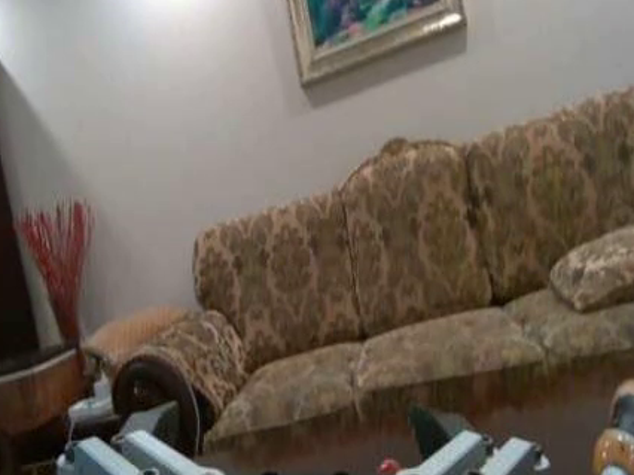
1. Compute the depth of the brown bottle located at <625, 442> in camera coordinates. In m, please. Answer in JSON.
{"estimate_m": 0.653}
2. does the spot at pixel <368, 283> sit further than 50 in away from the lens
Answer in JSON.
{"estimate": true}
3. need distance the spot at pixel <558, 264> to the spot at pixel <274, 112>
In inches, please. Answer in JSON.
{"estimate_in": 54.4}
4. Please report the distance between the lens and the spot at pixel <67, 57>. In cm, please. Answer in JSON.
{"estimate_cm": 259.7}
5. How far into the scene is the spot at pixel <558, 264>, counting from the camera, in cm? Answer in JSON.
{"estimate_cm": 185.6}
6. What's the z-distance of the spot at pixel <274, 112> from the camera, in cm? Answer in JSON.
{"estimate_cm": 247.5}
